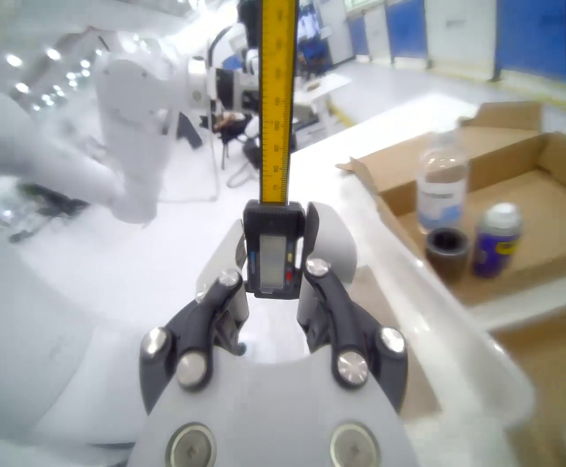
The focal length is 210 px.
1. The yellow graduated beam near x=275, y=101 or pixel x=227, y=210, which one's closer?
the yellow graduated beam near x=275, y=101
2. Estimate the distance between the camera and pixel x=154, y=143. [metres]
approx. 0.357m
3. Camera distance of pixel x=317, y=132? [metres]
approx. 2.964m
